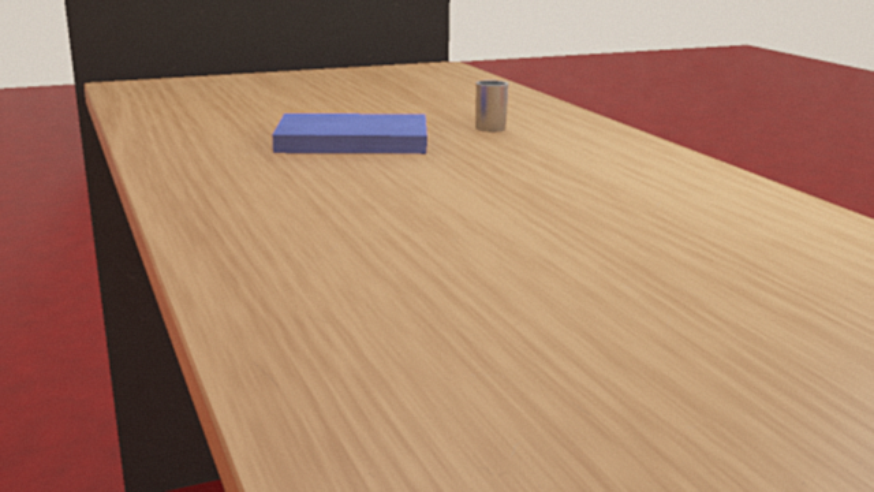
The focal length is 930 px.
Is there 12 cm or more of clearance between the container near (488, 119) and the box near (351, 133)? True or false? False
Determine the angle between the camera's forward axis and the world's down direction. 69 deg
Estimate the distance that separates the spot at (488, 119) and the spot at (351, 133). 18 cm
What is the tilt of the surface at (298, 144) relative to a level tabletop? 90 deg
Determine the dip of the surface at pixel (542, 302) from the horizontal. 0 deg
